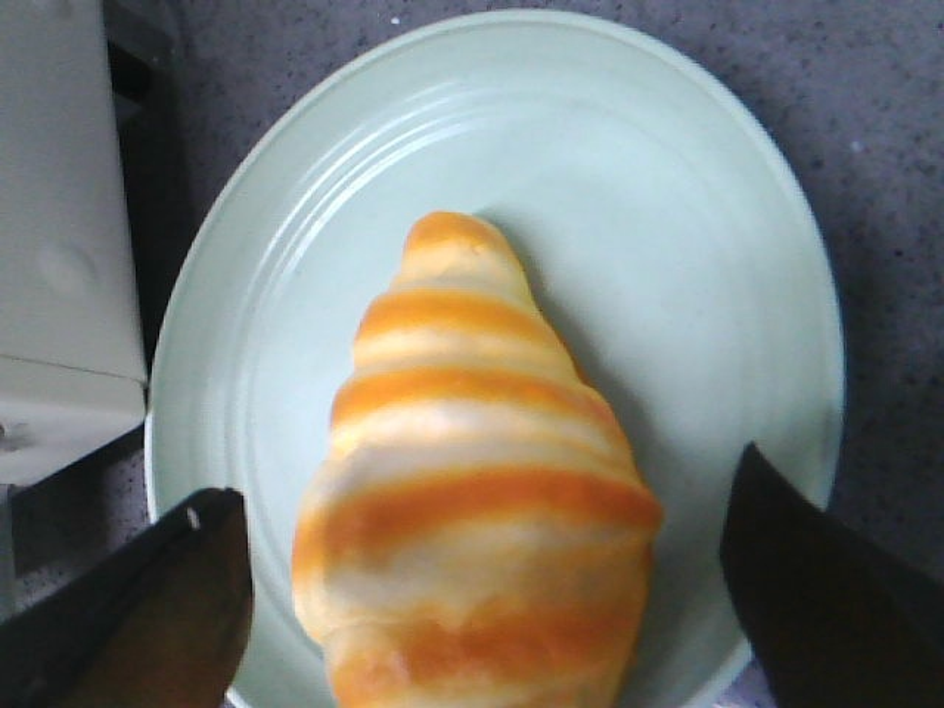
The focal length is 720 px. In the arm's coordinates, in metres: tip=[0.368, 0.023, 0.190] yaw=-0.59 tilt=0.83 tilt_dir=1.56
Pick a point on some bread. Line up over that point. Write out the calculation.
Bread: pixel (480, 519)
Going straight down, the gripper lands at: (520, 538)
Gap right in the image: about -0.007 m
Gap up in the image: about 0.003 m
Image right, in the arm's axes = (cos(yaw), sin(yaw)) = (cos(-0.59), sin(-0.59)) = (0.831, -0.556)
Image up, in the arm's axes = (-sin(yaw), cos(yaw)) = (0.556, 0.831)
Move = gap right * image right + gap up * image up = -0.007 * (0.831, -0.556) + 0.003 * (0.556, 0.831) = (-0.004, 0.006) m
New position = tip + move = (0.368, 0.023) + (-0.004, 0.006) = (0.364, 0.029) m
Distance to move = sqrt((-0.004)^2 + 0.006^2) = 0.007 m
Lined up to begin with (within 0.02 m)? 0.007 < 0.02, so yes
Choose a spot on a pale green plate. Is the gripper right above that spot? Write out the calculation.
Pale green plate: pixel (654, 213)
Going straight down, the gripper lands at: (520, 538)
Gap right in the image: about 0.015 m
Gap up in the image: about 0.080 m
Image right, in the arm's axes = (cos(yaw), sin(yaw)) = (cos(-0.59), sin(-0.59)) = (0.831, -0.556)
Image up, in the arm's axes = (-sin(yaw), cos(yaw)) = (0.556, 0.831)
Move = gap right * image right + gap up * image up = 0.015 * (0.831, -0.556) + 0.080 * (0.556, 0.831) = (0.057, 0.058) m
New position = tip + move = (0.368, 0.023) + (0.057, 0.058) = (0.425, 0.081) m
Distance to move = sqrt(0.057^2 + 0.058^2) = 0.081 m
Lined up (within 0.02 m)? 0.081 >= 0.02, so no
